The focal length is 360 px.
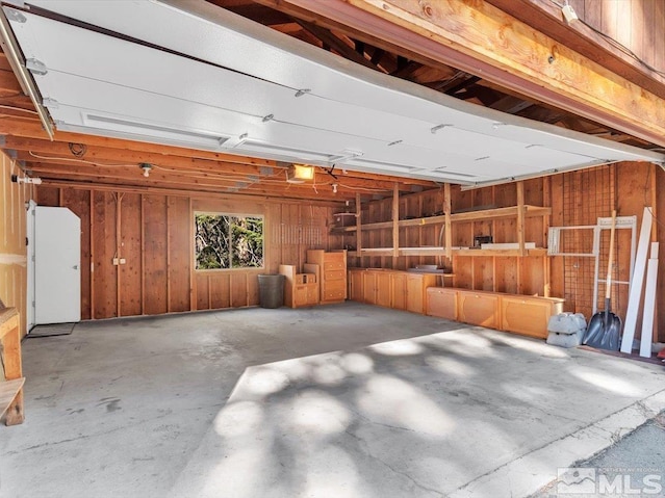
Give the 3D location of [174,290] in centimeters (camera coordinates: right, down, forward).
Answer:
(-325, 85, 731)

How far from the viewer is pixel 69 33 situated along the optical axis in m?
1.50

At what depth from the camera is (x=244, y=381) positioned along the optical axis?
340 cm

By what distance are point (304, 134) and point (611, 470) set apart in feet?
9.79

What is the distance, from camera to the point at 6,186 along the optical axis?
4.17m

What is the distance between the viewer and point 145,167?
5.01m

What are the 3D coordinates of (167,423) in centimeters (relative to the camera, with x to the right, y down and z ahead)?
(-119, 126, 257)

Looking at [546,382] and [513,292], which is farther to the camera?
[513,292]

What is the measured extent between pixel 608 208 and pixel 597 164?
3.35 ft

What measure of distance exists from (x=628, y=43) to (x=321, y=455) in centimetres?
306

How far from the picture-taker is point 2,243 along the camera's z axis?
387 centimetres

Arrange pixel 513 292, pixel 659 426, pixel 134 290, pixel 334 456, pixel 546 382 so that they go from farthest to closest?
pixel 134 290
pixel 513 292
pixel 546 382
pixel 659 426
pixel 334 456

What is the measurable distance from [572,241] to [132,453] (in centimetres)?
561

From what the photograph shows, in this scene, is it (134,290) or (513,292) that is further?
(134,290)

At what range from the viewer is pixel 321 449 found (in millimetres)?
2203

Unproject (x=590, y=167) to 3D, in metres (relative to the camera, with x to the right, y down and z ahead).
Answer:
(3.24, -1.02, 4.47)

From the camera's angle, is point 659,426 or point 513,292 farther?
point 513,292

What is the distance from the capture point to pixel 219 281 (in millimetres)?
7789

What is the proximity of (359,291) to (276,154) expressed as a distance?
5.53 m

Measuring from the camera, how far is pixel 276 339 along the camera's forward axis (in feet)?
16.5

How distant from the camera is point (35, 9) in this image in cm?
138

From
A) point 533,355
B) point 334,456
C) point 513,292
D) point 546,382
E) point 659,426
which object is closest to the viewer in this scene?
point 334,456

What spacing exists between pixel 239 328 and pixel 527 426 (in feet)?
14.5
